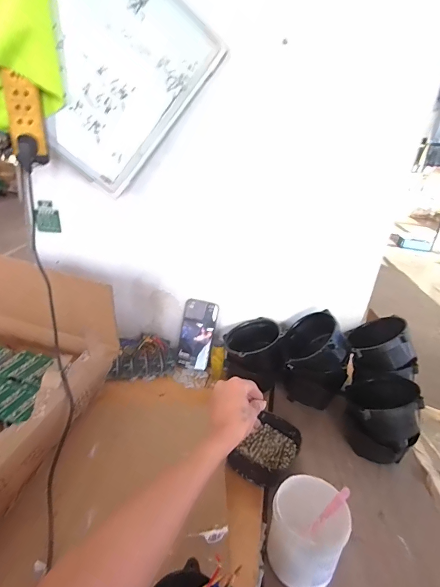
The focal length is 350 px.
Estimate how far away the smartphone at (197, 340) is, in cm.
84.1
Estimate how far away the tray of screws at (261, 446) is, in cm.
61.8
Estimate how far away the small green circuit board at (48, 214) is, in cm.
83.0
